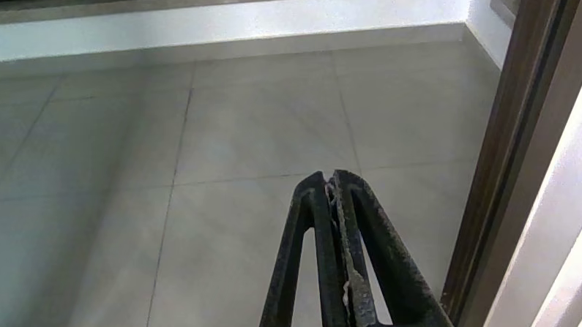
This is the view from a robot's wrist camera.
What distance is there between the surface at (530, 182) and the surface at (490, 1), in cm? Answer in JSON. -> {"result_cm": 163}
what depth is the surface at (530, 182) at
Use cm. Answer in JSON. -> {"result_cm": 59}
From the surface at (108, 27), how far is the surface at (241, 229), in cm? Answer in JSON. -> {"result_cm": 128}
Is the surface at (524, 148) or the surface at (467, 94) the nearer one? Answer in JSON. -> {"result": "surface at (524, 148)"}
